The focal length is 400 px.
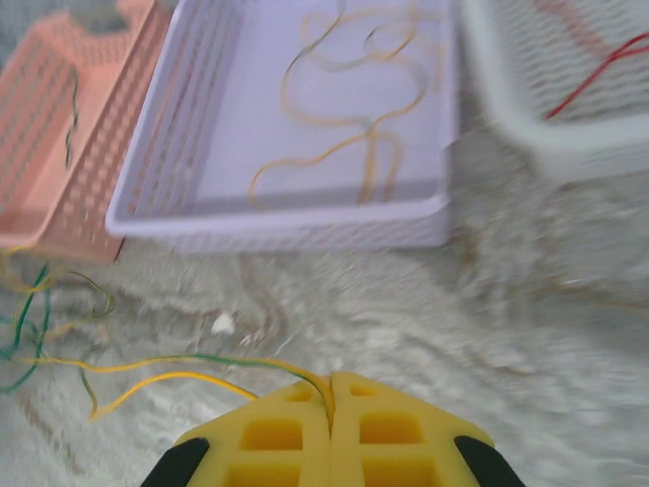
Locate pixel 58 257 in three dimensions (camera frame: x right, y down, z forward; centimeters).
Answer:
(-29.4, 1.5, 43.2)

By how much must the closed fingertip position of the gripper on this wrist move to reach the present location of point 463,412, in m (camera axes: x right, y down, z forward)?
(0.083, 0.068, 0.148)

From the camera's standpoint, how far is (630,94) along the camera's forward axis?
0.900 ft

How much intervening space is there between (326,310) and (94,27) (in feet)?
1.49

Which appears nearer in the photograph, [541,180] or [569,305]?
[569,305]

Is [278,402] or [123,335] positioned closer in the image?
[278,402]

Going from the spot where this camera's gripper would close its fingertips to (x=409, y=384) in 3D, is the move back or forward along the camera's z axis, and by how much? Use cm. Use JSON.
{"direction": "forward", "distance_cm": 16.5}

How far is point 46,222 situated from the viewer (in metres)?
0.32

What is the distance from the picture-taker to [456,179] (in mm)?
303

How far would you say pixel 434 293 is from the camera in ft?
0.90

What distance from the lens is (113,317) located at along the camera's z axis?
14.57 inches

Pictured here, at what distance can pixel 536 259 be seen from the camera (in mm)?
260

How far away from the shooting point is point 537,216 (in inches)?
10.65

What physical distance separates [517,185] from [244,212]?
0.23 m

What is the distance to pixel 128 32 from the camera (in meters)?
0.47

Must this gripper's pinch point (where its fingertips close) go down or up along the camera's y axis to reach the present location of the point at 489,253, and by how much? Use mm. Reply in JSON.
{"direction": "up", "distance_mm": 29}

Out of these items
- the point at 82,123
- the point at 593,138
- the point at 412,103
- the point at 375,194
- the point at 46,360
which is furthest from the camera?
the point at 82,123

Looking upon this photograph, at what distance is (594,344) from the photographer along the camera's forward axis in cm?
23.1

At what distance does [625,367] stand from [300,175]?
10.52 inches

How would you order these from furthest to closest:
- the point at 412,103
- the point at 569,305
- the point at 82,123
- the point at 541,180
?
the point at 82,123 → the point at 412,103 → the point at 541,180 → the point at 569,305

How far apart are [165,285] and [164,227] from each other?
0.348 ft

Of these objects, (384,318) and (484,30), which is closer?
(484,30)

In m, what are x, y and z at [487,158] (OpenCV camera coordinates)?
(0.123, -0.065, 0.300)

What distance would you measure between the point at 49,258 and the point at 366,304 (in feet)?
1.21

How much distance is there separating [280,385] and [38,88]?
49.1 cm

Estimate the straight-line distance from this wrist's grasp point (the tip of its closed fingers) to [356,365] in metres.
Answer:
0.19

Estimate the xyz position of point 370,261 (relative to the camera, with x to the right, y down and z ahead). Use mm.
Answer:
(34, 13, 301)
